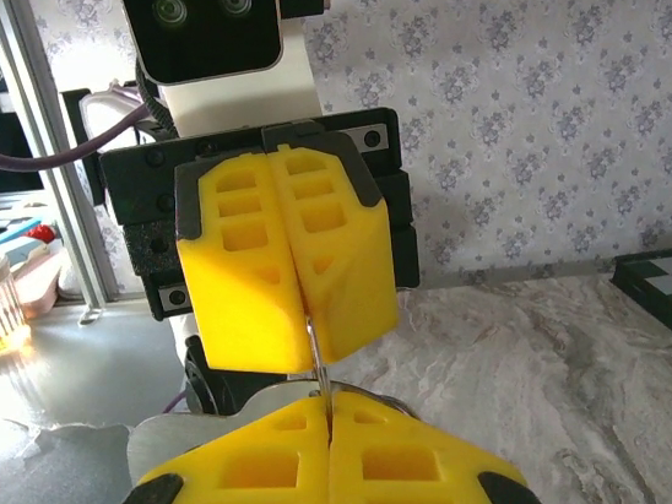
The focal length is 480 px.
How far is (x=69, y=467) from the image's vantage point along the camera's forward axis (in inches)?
19.05

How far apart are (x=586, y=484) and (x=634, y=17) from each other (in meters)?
0.576

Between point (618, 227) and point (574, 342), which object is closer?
point (574, 342)

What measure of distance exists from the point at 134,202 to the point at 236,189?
44 mm

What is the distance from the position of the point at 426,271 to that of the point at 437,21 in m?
0.377

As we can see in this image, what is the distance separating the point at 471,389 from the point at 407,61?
42.0 centimetres

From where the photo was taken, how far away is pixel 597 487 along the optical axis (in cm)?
44.5

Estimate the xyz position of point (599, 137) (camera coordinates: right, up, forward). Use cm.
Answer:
(38.6, 16.8, 70.4)

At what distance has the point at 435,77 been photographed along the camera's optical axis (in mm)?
642

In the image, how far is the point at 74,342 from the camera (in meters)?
0.659

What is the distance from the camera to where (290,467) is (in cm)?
7.3

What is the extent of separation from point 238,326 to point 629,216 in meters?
0.838

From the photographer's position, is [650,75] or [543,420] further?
[650,75]

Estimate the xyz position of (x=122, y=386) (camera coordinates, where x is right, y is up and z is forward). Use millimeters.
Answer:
(-262, -165, 581)

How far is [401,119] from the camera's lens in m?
0.666

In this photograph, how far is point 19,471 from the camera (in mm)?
482

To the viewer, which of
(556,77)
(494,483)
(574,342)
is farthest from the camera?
(556,77)

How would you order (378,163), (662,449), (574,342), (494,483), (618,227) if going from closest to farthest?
1. (494,483)
2. (378,163)
3. (662,449)
4. (574,342)
5. (618,227)

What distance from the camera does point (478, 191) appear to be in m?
0.730

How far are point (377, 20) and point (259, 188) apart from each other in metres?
0.560

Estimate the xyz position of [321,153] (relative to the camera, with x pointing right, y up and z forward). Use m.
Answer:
(-0.004, 0.028, 0.134)

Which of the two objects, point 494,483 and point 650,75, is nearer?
point 494,483

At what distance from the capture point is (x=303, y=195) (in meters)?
0.120
